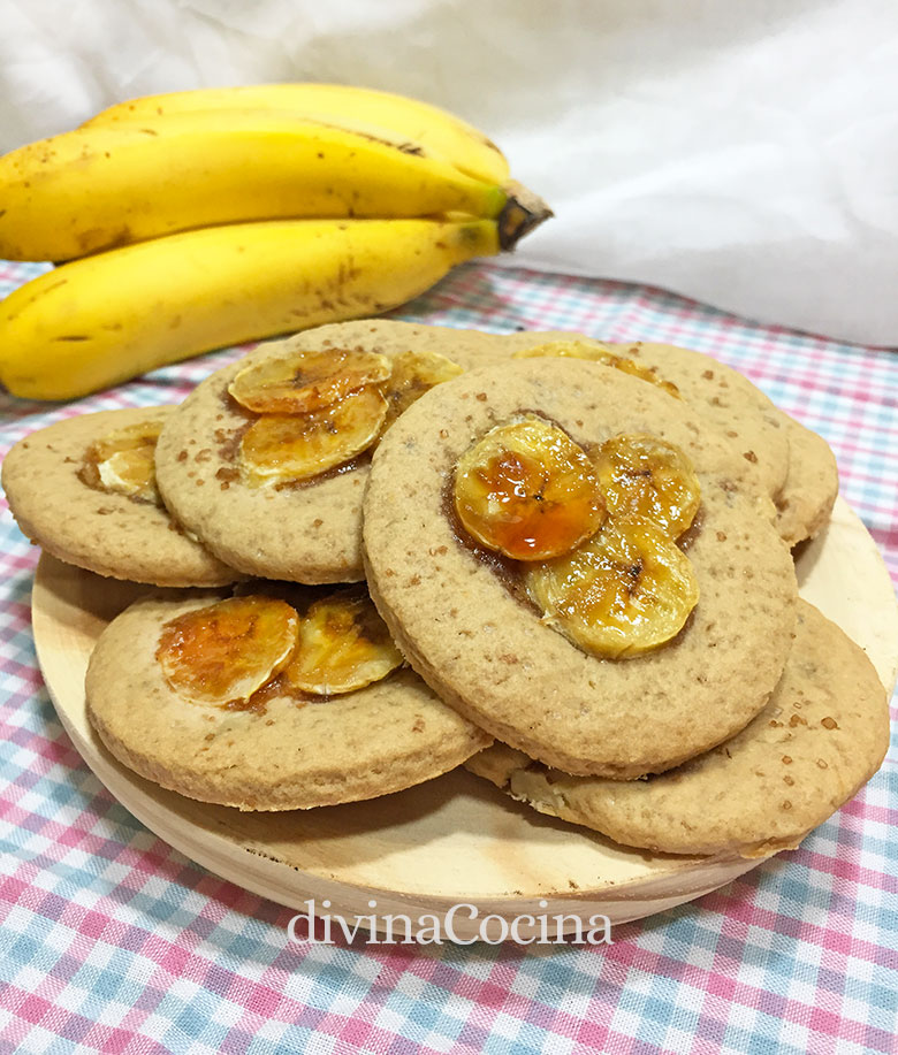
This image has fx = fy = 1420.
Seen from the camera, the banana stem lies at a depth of 44.6 centimeters.
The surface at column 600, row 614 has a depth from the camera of 24.7 centimeters.
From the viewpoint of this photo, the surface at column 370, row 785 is 24.0 centimeters away.
